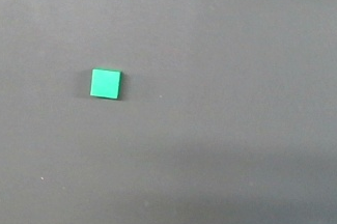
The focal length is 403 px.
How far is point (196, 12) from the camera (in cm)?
53.4
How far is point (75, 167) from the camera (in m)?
0.593
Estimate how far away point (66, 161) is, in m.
0.591
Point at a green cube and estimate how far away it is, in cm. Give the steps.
Pixel: (105, 85)
Endpoints: (90, 82), (120, 85)
Apparent span = √((120 − 90)² + (85 − 82)²) = 30 px
Physical span ≈ 4.0 cm
Distance = focal length × physical span / apparent span = 403 × 4.0 / 30 = 53.7 cm
